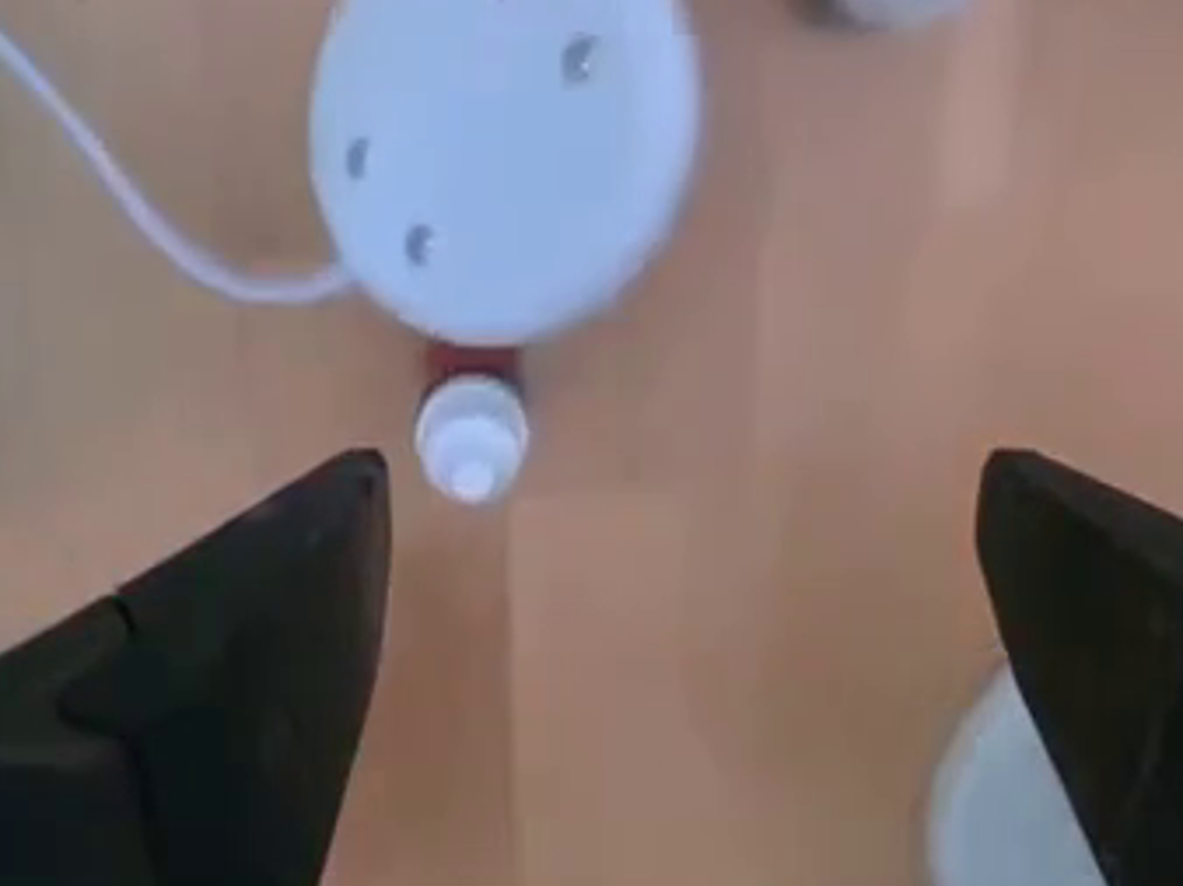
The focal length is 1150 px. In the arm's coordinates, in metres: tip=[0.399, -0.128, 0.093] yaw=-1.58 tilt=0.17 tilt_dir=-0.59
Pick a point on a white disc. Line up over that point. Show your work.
White disc: at (502, 113)
Spot straight below the gripper: (566, 308)
Offset right in the image ≈ -0.013 m
Offset up in the image ≈ 0.037 m
Image right, in the arm's axes = (cos(yaw), sin(yaw)) = (cos(-1.58), sin(-1.58)) = (-0.009, -1.000)
Image up, in the arm's axes = (-sin(yaw), cos(yaw)) = (1.000, -0.009)
Move = offset right · image right + offset up · image up = -0.013 · (-0.009, -1.000) + 0.037 · (1.000, -0.009) = (0.037, 0.013) m
New position = tip + move = (0.399, -0.128) + (0.037, 0.013) = (0.436, -0.115) m
Length of the move = √(0.037² + 0.013²) = 0.039 m
Lined up before the move (within 0.02 m)? 0.039 ≥ 0.02, so no
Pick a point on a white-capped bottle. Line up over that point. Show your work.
White-capped bottle: at (470, 432)
Spot straight below the gripper: (566, 308)
Offset right in the image ≈ -0.019 m
Offset up in the image ≈ -0.012 m
Image right, in the arm's axes = (cos(yaw), sin(yaw)) = (cos(-1.58), sin(-1.58)) = (-0.009, -1.000)
Image up, in the arm's axes = (-sin(yaw), cos(yaw)) = (1.000, -0.009)
Move = offset right · image right + offset up · image up = -0.019 · (-0.009, -1.000) + (-0.012) · (1.000, -0.009) = (-0.012, 0.019) m
New position = tip + move = (0.399, -0.128) + (-0.012, 0.019) = (0.387, -0.109) m
Length of the move = √((-0.012)² + 0.019²) = 0.022 m
Lined up before the move (within 0.02 m)? 0.022 ≥ 0.02, so no
